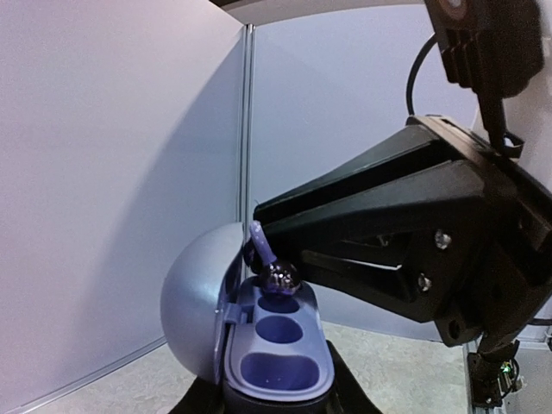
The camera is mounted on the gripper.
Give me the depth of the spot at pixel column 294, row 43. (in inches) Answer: It's 32.8 inches away.
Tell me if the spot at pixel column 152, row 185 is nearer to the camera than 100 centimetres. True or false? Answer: True.
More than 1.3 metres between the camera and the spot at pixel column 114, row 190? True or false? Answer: False.
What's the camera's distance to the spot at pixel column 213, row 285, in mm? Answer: It's about 70 millimetres away.
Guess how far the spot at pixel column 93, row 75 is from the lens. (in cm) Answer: 46.6 centimetres from the camera.
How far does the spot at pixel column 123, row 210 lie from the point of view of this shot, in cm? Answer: 57.8 centimetres.
